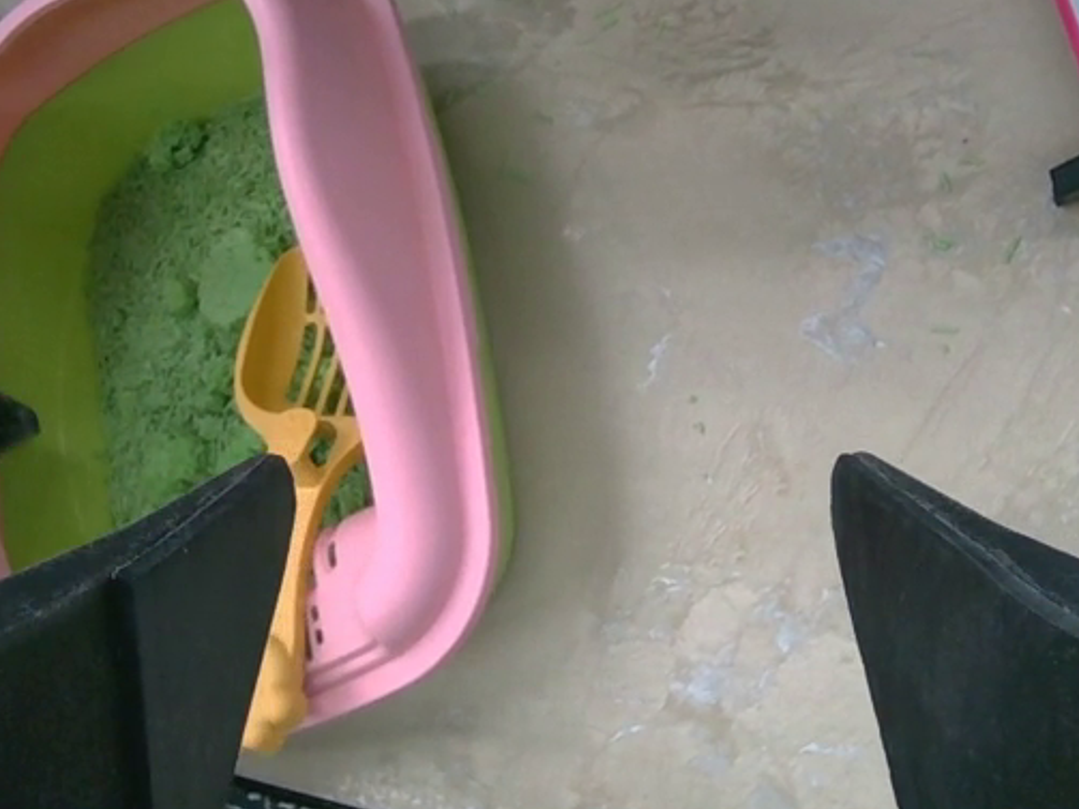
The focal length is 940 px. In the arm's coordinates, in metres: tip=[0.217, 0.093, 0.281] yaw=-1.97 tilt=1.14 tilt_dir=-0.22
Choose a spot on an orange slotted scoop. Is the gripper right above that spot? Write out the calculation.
Orange slotted scoop: pixel (309, 415)
Where the gripper would land: (808, 535)
Offset right in the picture ≈ -0.190 m
Offset up in the picture ≈ 0.051 m
Picture right, in the arm's axes = (cos(yaw), sin(yaw)) = (cos(-1.97), sin(-1.97)) = (-0.389, -0.921)
Picture up, in the arm's axes = (-sin(yaw), cos(yaw)) = (0.921, -0.389)
Move = offset right · picture right + offset up · picture up = -0.190 · (-0.389, -0.921) + 0.051 · (0.921, -0.389) = (0.121, 0.155) m
Target = tip + move = (0.217, 0.093) + (0.121, 0.155) = (0.338, 0.248) m
Length of the move = √(0.121² + 0.155²) = 0.197 m
Lined up (within 0.02 m)? 0.197 ≥ 0.02, so no
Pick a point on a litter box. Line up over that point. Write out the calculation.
Litter box: pixel (76, 48)
Where the gripper would land: (808, 535)
Offset right in the picture ≈ -0.320 m
Offset up in the picture ≈ 0.237 m
Picture right, in the arm's axes = (cos(yaw), sin(yaw)) = (cos(-1.97), sin(-1.97)) = (-0.389, -0.921)
Picture up, in the arm's axes = (-sin(yaw), cos(yaw)) = (0.921, -0.389)
Move = offset right · picture right + offset up · picture up = -0.320 · (-0.389, -0.921) + 0.237 · (0.921, -0.389) = (0.343, 0.203) m
Target = tip + move = (0.217, 0.093) + (0.343, 0.203) = (0.560, 0.296) m
Length of the move = √(0.343² + 0.203²) = 0.399 m
Lined up to begin with (within 0.02 m)? 0.399 ≥ 0.02, so no
